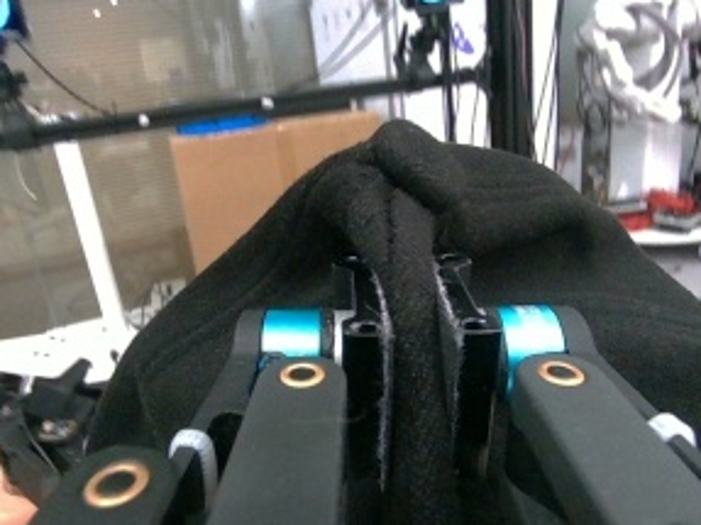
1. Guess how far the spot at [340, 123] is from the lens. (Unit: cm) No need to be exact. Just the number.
191
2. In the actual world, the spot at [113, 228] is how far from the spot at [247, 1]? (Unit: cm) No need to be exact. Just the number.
127
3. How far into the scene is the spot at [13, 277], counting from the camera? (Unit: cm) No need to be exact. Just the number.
230
